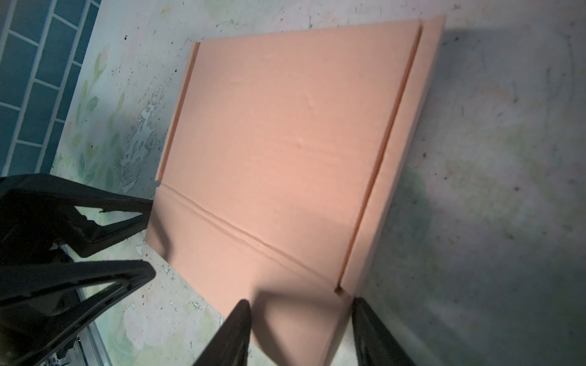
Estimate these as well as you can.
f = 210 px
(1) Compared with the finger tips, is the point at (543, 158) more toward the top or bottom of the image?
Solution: top
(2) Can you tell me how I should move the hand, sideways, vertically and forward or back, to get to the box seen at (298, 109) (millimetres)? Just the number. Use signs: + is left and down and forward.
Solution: [-2, -76, +42]
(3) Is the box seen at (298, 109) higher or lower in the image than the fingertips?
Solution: higher
